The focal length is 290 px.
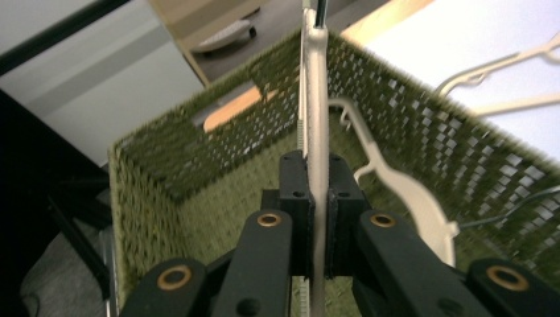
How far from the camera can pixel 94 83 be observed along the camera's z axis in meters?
1.217

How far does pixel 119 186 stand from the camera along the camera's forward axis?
258 millimetres

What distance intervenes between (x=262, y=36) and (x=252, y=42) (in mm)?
78

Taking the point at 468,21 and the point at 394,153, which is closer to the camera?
the point at 394,153

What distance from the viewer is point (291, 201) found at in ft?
0.263

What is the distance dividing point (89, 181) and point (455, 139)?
1.304 meters

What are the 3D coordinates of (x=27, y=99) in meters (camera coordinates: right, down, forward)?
(-1.016, -0.236, 1.139)

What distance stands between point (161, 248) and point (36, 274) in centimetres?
140.1

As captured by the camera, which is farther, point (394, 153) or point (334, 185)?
point (394, 153)

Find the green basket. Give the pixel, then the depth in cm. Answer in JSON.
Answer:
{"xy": [164, 192], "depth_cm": 35.1}

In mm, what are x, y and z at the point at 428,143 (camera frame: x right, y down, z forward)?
(124, -13, 240)

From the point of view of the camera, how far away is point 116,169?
27.3 centimetres

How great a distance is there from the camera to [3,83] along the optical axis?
3.534ft

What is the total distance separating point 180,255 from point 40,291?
129.8 cm

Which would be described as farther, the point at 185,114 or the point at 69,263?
the point at 69,263

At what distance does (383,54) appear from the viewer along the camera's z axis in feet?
1.392

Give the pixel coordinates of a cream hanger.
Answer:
[316, 99]

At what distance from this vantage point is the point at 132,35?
46.24 inches

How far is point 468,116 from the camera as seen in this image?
18.4cm
